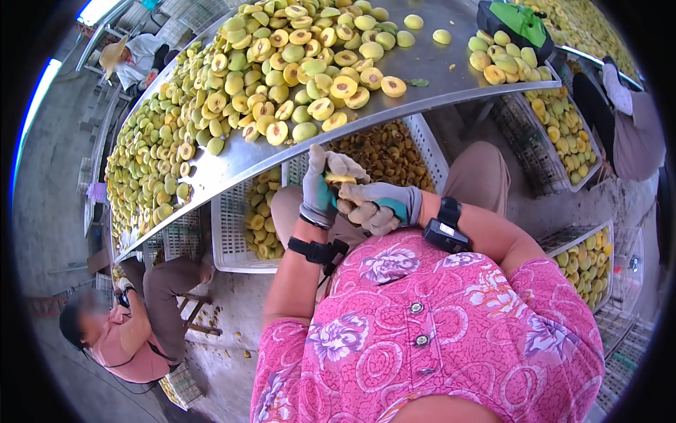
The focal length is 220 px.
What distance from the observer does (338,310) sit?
0.24m

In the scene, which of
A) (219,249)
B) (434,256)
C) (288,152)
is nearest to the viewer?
(434,256)

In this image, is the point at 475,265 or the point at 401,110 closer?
the point at 475,265

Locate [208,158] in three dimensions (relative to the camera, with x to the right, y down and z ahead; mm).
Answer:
(-446, -191, 596)

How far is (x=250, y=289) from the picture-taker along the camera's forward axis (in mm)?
987

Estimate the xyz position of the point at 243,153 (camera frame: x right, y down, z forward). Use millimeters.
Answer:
(-289, -179, 559)

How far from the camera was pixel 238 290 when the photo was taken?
3.333ft

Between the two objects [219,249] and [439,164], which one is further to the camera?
[219,249]

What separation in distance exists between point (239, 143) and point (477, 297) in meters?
0.67

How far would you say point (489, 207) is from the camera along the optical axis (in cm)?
39.8

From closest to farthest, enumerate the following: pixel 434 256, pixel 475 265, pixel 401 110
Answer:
pixel 475 265, pixel 434 256, pixel 401 110

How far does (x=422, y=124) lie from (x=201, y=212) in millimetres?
1244

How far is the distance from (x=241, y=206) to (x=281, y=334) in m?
0.76

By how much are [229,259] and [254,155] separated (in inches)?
18.63

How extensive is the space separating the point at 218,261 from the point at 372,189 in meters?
0.69

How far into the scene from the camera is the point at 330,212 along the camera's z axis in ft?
1.28

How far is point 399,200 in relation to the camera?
339 millimetres

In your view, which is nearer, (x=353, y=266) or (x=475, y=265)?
(x=475, y=265)

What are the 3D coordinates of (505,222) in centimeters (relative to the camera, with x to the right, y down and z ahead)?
(25.2, 1.0, 26.9)

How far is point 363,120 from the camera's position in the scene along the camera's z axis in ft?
1.36

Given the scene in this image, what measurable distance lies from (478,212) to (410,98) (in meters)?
0.33

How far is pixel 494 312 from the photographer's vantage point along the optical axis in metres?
0.15

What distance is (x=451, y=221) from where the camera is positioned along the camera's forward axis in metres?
0.31
